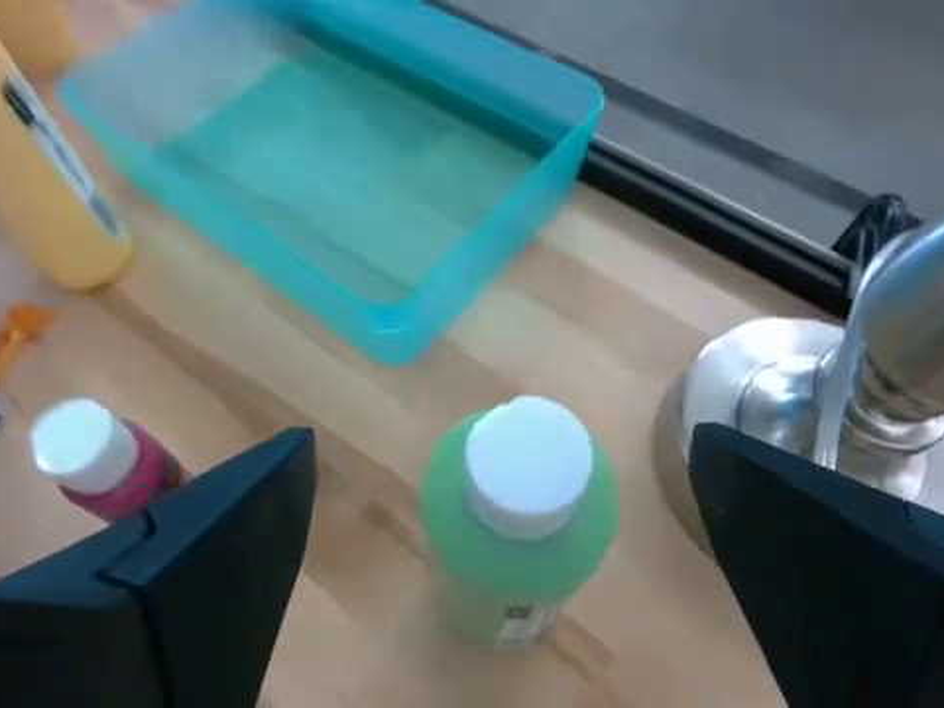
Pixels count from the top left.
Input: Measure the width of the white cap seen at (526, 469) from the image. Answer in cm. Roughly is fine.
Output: 3 centimetres.
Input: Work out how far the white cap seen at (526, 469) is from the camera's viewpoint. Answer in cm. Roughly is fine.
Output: 13 centimetres.
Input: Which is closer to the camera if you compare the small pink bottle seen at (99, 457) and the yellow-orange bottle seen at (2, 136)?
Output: The small pink bottle.
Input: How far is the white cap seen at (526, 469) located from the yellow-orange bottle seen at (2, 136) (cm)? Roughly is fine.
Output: 27 centimetres.
